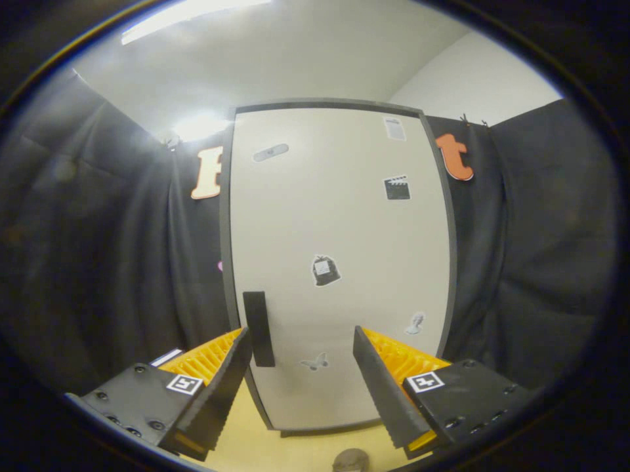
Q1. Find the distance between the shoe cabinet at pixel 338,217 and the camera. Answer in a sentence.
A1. Measured from the camera, the shoe cabinet at pixel 338,217 is 28.0 cm away.

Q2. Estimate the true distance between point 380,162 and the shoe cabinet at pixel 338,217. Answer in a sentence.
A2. Point 380,162 and the shoe cabinet at pixel 338,217 are 11.8 cm apart.

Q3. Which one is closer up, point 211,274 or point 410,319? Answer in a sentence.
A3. When point 211,274 and point 410,319 are compared by distance to the camera, the closer is point 410,319.

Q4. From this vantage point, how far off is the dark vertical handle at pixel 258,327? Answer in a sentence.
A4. The dark vertical handle at pixel 258,327 lies at roughly 25.2 cm from the camera.

